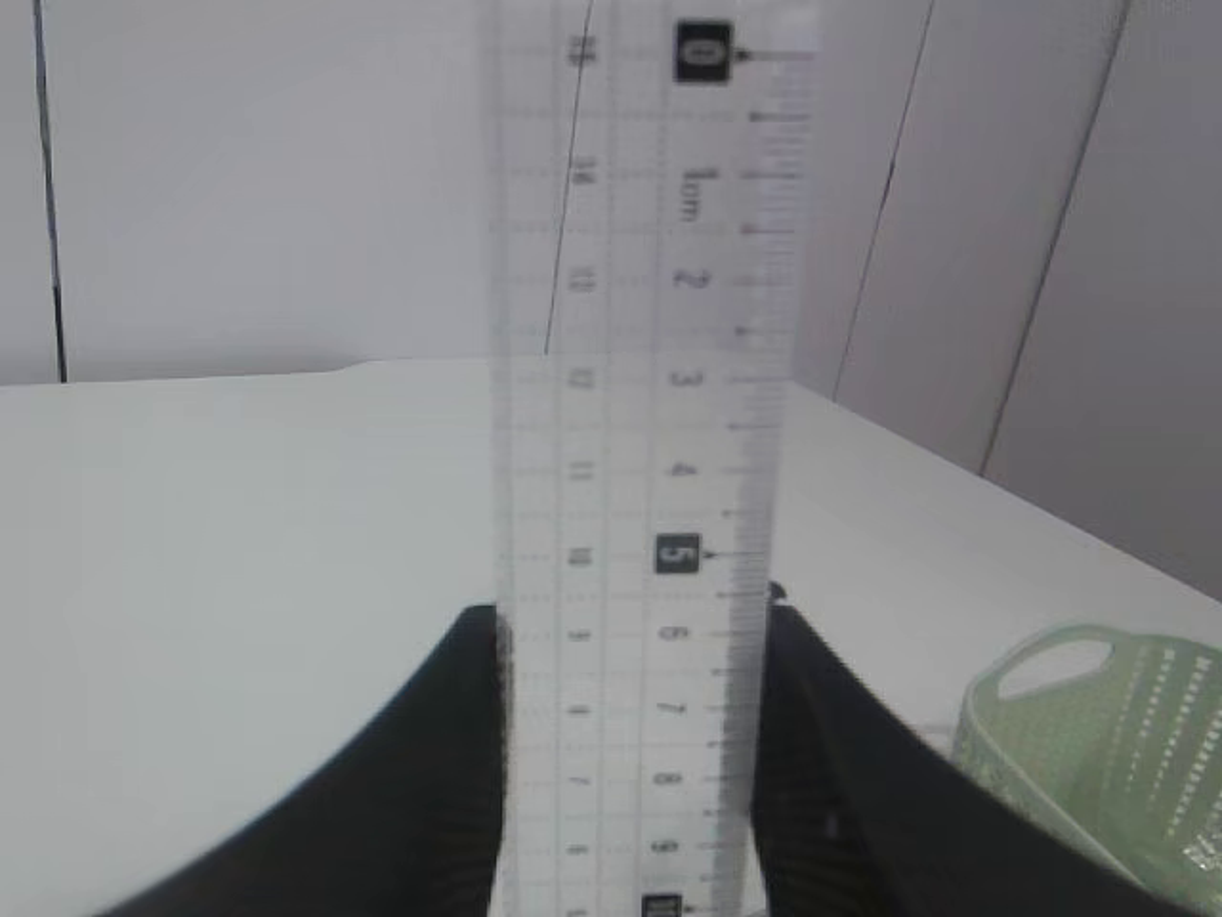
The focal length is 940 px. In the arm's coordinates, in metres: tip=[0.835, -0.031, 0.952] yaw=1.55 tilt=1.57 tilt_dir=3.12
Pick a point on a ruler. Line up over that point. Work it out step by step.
Ruler: at (640, 461)
Where the gripper would land: (630, 673)
Error right in the image: about -0.004 m
Error up in the image: about -0.006 m (as if seen from straight overhead; perspective puts the point's pixel above the landing spot)
Image right, in the arm's axes = (cos(yaw), sin(yaw)) = (cos(1.55), sin(1.55)) = (0.021, 1.000)
Image up, in the arm's axes = (-sin(yaw), cos(yaw)) = (-1.000, 0.021)
Move = error right * image right + error up * image up = -0.004 * (0.021, 1.000) + (-0.006) * (-1.000, 0.021) = (0.006, -0.004) m
New position = tip + move = (0.835, -0.031) + (0.006, -0.004) = (0.841, -0.035) m
Distance to move = sqrt(0.006^2 + (-0.004)^2) = 0.007 m
Lined up to begin with (within 0.02 m)? 0.007 < 0.02, so yes
